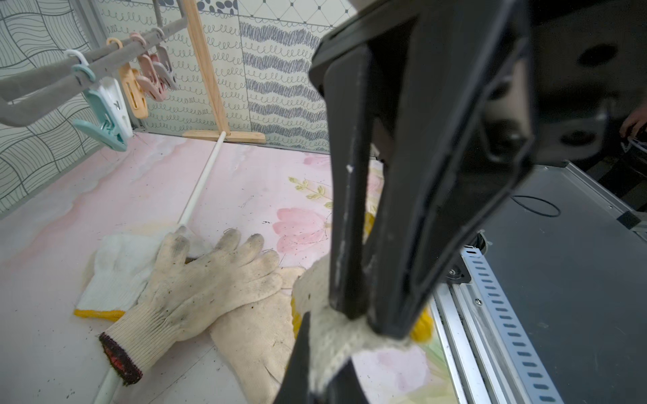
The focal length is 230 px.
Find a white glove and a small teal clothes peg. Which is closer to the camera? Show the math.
White glove: pixel (201, 289), depth ≈ 30.5 cm
Small teal clothes peg: pixel (106, 135), depth ≈ 21.0 cm
Compare the depths: 21.0 < 30.5
Answer: small teal clothes peg
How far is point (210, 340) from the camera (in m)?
0.283
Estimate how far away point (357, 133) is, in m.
0.072
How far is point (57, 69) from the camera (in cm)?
17.6
